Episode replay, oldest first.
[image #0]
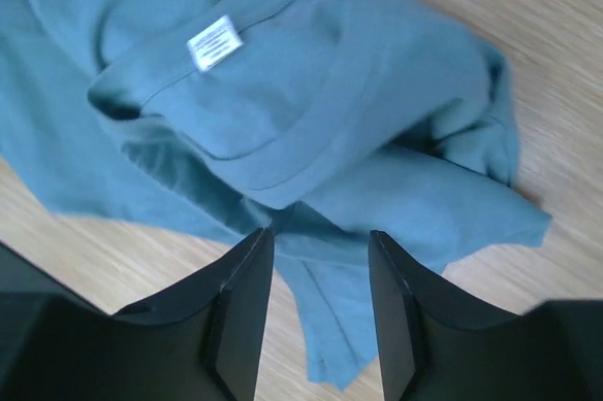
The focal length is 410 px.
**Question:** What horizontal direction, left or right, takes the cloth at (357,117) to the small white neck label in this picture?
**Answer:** Left

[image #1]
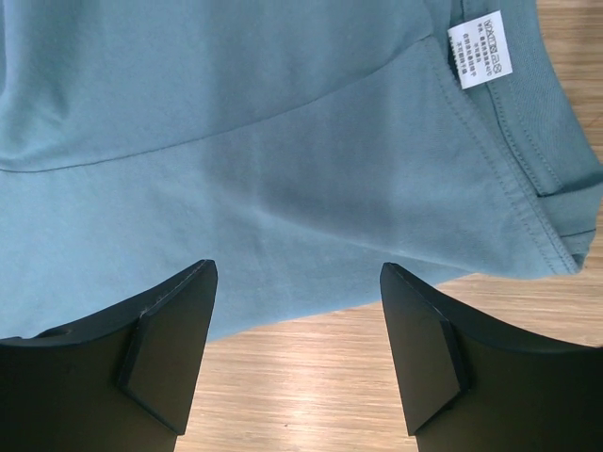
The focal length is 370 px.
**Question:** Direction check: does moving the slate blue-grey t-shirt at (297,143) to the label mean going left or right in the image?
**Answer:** Right

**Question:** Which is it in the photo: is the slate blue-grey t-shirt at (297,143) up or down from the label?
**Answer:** Down

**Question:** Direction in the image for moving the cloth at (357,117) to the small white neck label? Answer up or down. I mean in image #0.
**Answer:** Up

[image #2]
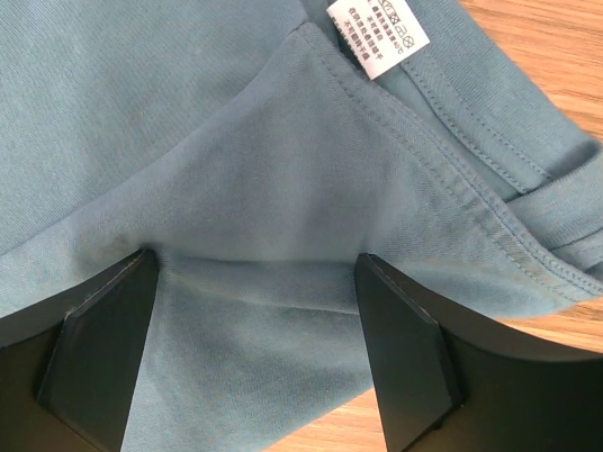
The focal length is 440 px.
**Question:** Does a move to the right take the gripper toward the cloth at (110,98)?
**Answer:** No

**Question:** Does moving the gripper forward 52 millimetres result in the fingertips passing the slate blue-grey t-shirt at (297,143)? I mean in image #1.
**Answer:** No

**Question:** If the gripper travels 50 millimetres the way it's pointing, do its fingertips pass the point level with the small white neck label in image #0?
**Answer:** No

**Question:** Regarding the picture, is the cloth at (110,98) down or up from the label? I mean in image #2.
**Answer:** Down

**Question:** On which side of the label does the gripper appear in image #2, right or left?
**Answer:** Left

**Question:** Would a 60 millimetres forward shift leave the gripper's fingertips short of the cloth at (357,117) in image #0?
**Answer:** Yes

